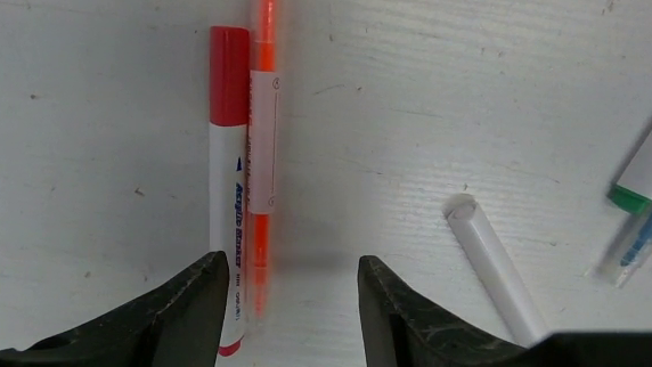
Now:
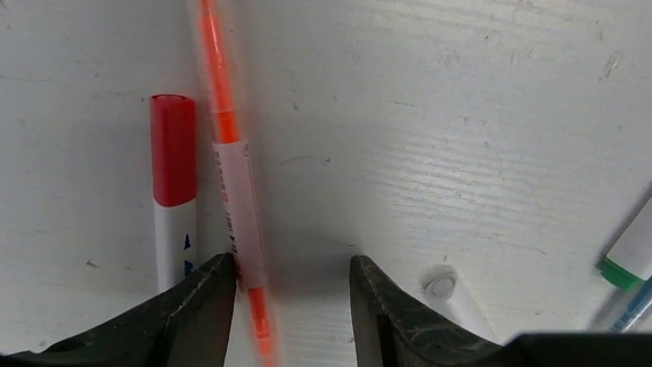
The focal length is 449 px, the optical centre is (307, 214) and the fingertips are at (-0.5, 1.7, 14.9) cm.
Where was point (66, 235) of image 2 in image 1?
[119, 162]
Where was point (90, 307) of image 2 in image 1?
[136, 237]
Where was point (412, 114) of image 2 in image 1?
[434, 45]
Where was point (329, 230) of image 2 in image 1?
[357, 157]
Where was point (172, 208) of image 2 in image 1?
[224, 130]
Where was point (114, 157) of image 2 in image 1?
[170, 85]
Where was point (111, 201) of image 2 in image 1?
[164, 128]
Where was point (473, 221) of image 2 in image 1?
[491, 150]
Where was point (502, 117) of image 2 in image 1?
[515, 49]
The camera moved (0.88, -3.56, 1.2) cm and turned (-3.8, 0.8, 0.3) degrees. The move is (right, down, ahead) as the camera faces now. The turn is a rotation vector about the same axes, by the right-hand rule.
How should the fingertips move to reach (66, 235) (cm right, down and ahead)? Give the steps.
Same point in image 1: (119, 162)
Lens distortion: small
With the camera's turn undone = (119, 162) rotated by (3.8, -0.8, -0.3) degrees = (109, 132)
Disparity in y = 132 - 235 = -103 px
Pixels from centre = 132 - 214 = -82 px
Depth = (focal length * move down - pixels from centre * move ahead) / disparity = (449 * (-3.56) - (-82) * 1.2) / (-103) = (-1598.44 - (-98.4)) / (-103) = -1500.04 / (-103) = 14.6 cm
Right of the camera = (x - centre x) * depth / focal length = (66 - 307) * 14.6 / 449 = -7.8 cm
Down from the camera = (y - centre y) * depth / focal length = (235 - 214) * 14.6 / 449 = 0.7 cm
From the fingertips = (right, down, depth) - fingertips = (-7.8, 0.7, 14.6) - (-0.5, 1.7, 14.9) = (-7.3, -1.0, -0.3) cm
Between the fingers? no
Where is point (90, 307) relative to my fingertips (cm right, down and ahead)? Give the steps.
Same point in image 1: (136, 237)
Lens distortion: small
With the camera's turn undone = (136, 237) rotated by (3.8, -0.8, -0.3) degrees = (129, 208)
Disparity in y = 208 - 307 = -99 px
Pixels from centre = 208 - 214 = -6 px
Depth = (focal length * move down - pixels from centre * move ahead) / disparity = (449 * (-3.56) - (-6) * 1.2) / (-99) = (-1598.44 - (-7.2)) / (-99) = -1591.24 / (-99) = 16.1 cm
Right of the camera = (x - centre x) * depth / focal length = (90 - 307) * 16.1 / 449 = -7.8 cm
Down from the camera = (y - centre y) * depth / focal length = (307 - 214) * 16.1 / 449 = 3.3 cm
From the fingertips = (right, down, depth) - fingertips = (-7.8, 3.3, 16.1) - (-0.5, 1.7, 14.9) = (-7.3, 1.6, 1.2) cm
Between the fingers? no
